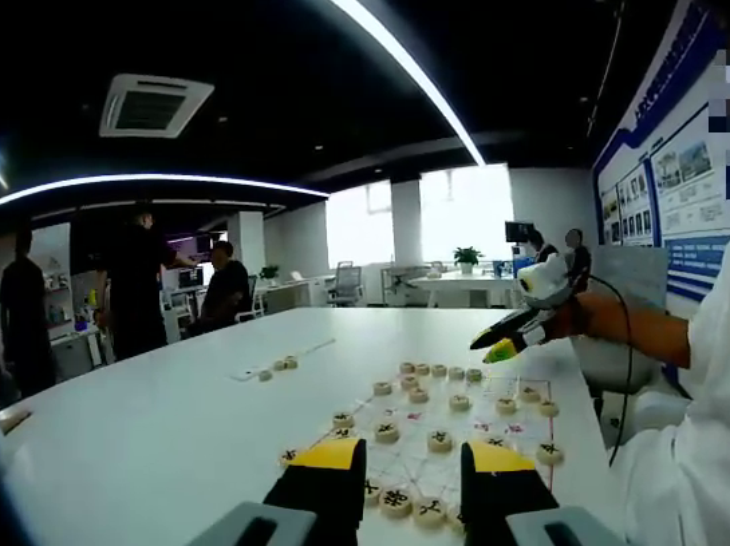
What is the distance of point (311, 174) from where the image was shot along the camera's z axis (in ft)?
16.278

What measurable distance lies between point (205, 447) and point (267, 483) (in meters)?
0.119

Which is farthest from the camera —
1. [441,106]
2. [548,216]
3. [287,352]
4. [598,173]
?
[548,216]

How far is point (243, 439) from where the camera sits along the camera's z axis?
0.289 m

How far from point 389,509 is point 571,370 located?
388mm

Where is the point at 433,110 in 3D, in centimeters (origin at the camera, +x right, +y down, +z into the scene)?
(76.8, -208.6, 309.8)

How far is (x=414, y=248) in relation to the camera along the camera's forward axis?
5.110 metres

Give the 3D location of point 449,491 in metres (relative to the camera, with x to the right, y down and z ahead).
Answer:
(0.066, 0.182, 0.178)

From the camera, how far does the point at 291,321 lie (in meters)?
1.036

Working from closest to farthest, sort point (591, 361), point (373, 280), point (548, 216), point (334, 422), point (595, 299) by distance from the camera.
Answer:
1. point (334, 422)
2. point (595, 299)
3. point (591, 361)
4. point (548, 216)
5. point (373, 280)

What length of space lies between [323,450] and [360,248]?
18.733ft

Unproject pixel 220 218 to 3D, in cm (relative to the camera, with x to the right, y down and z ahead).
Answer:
(-369.0, -146.9, 649.6)

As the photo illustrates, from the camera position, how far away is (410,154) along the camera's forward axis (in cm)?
413.5

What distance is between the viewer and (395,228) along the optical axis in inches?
209.88

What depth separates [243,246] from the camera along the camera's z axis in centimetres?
615.5

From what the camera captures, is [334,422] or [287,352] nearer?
[334,422]

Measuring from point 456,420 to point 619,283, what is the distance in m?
1.292

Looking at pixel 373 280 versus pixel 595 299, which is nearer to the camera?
pixel 595 299

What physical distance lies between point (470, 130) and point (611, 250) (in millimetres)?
2997

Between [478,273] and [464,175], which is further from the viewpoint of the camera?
[464,175]

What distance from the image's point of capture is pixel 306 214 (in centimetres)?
645.1

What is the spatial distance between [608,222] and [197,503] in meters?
4.479

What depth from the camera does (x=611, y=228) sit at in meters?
2.724
